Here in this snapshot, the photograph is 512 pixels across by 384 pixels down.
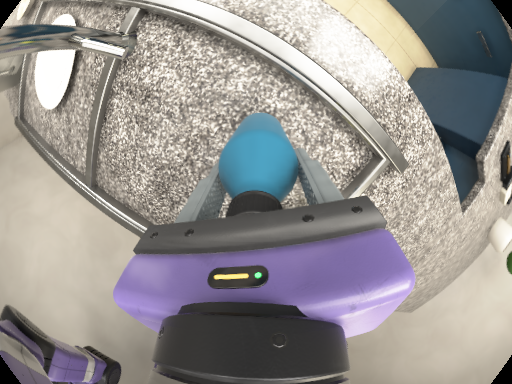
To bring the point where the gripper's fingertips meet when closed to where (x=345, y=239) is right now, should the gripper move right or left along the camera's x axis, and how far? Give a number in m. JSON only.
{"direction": "right", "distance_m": 0.025}

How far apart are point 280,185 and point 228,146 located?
0.174 feet

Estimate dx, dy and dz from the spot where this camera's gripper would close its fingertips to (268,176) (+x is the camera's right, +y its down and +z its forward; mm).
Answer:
(3, 17, -71)

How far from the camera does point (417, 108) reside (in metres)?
0.25

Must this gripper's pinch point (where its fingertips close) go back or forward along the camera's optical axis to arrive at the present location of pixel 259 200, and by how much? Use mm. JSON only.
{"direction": "back", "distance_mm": 97}

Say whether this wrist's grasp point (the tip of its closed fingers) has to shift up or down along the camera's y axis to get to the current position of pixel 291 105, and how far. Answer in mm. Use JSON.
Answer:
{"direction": "up", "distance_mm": 118}

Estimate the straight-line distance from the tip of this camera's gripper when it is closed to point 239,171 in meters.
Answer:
0.07

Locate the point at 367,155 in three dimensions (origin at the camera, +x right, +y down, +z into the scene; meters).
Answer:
(0.223, -0.073, 0.314)

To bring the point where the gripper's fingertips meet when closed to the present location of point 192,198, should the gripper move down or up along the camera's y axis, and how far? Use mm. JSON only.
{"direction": "down", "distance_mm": 32}

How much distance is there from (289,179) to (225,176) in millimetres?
47

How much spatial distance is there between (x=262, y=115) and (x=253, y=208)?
0.18 metres

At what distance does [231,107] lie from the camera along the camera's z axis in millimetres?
286

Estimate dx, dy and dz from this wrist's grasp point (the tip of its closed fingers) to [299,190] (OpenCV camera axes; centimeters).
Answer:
(8.4, 2.4, 18.0)

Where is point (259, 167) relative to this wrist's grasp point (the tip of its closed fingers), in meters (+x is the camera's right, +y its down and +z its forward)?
(-0.002, 0.011, -0.069)

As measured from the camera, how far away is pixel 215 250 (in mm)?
64

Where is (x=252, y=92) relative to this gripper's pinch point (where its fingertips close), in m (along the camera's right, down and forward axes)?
(-0.010, -0.137, 0.088)

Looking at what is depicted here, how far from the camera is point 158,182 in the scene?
369 millimetres

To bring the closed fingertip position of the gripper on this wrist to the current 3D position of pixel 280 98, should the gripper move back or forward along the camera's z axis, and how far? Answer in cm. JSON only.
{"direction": "forward", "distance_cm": 9.1}

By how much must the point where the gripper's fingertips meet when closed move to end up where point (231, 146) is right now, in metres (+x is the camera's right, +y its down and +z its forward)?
(-0.023, -0.008, -0.048)

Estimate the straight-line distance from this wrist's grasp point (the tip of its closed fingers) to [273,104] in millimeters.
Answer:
155
